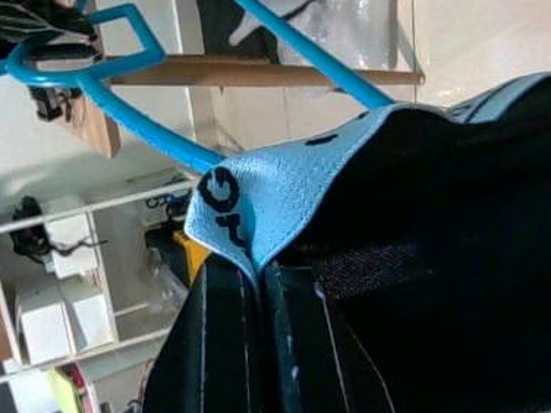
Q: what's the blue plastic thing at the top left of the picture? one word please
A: hanger
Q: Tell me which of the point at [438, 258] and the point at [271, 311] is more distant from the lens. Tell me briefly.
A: Looks like the point at [438, 258].
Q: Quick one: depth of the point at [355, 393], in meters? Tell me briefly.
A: Estimated at 0.074 metres.
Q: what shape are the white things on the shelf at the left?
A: roughly boxy, with flat sides
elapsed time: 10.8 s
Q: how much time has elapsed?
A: 10.8 seconds have elapsed.
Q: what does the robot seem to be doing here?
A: it seems to be handling a piece of clothing on or near a hanger.
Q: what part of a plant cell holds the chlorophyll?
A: the chloroplasts
